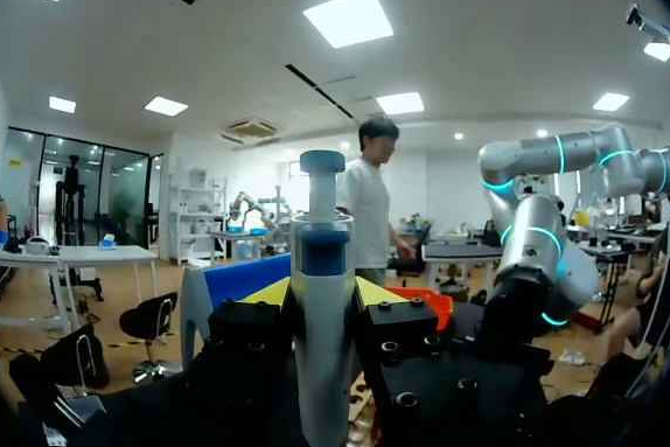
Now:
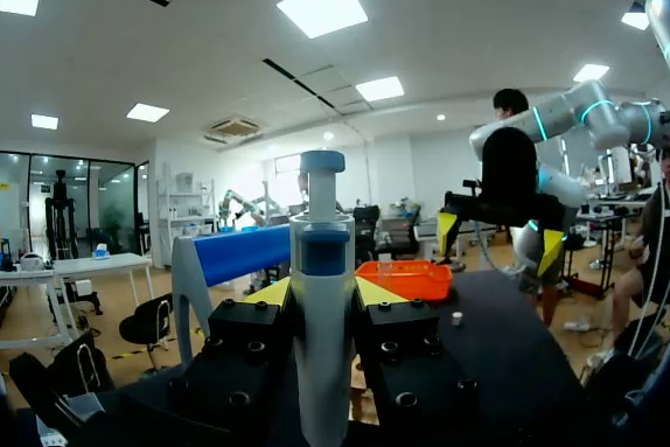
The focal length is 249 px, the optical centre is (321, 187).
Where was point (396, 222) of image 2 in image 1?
[405, 238]
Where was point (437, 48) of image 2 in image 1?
[460, 67]
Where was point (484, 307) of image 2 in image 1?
hidden
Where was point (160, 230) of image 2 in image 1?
[169, 223]
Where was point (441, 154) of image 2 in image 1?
[456, 173]
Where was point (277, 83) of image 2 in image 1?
[297, 89]
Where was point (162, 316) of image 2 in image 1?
[164, 314]
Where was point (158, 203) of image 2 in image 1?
[169, 196]
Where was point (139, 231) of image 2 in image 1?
[148, 221]
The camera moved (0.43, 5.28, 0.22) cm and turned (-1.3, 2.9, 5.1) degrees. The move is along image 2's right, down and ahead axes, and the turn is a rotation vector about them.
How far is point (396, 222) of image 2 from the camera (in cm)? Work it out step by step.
Same point in image 1: (405, 238)
Lens distortion: small
With the camera's turn undone = (405, 238) rotated by (1.3, -2.9, -5.1) degrees = (395, 224)
Disparity in y = 224 − 222 = 2 px, too small to triangulate
Depth ≈ 381.5 cm
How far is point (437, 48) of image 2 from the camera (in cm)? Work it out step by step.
Same point in image 1: (460, 67)
Lens distortion: too large to triangulate
Depth ≈ 225.1 cm
